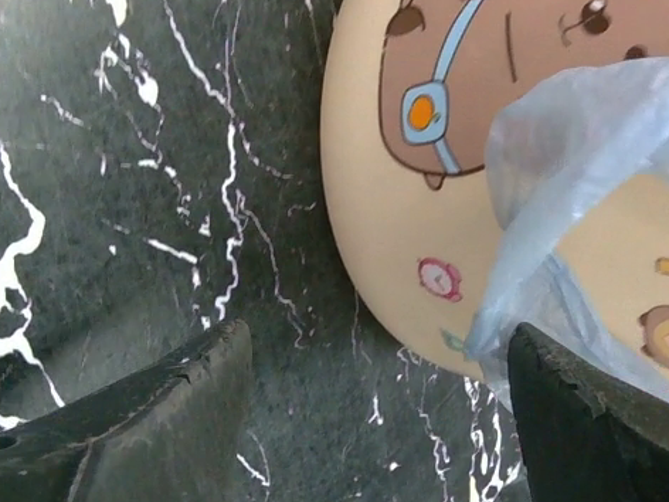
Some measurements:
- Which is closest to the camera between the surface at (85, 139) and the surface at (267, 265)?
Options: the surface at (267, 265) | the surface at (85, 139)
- the surface at (85, 139)
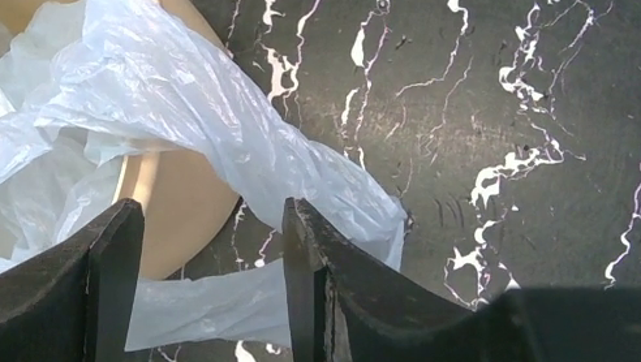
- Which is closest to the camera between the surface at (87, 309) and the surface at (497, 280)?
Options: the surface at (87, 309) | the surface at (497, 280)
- the surface at (87, 309)
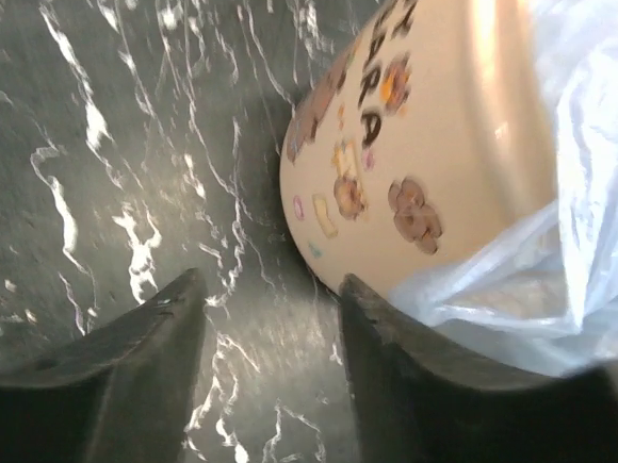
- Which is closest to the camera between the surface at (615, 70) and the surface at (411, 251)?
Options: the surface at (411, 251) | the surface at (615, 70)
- the surface at (615, 70)
